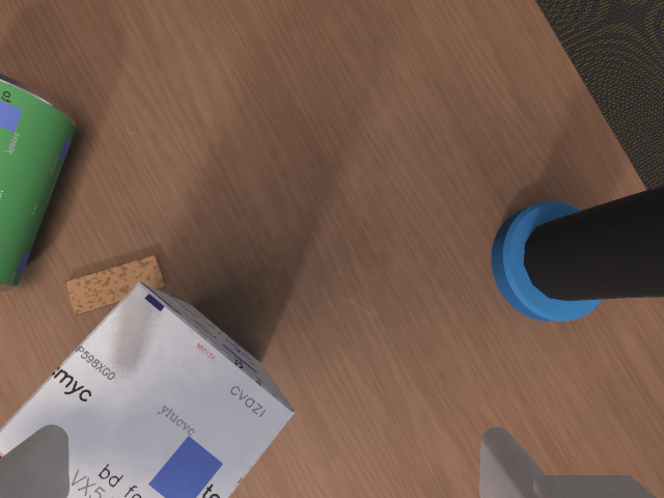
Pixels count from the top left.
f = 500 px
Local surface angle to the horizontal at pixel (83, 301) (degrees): 0 deg
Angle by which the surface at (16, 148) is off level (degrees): 44 deg
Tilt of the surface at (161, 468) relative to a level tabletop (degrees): 0 deg
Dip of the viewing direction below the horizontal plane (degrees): 76 deg
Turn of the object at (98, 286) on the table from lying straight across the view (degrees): 19 deg
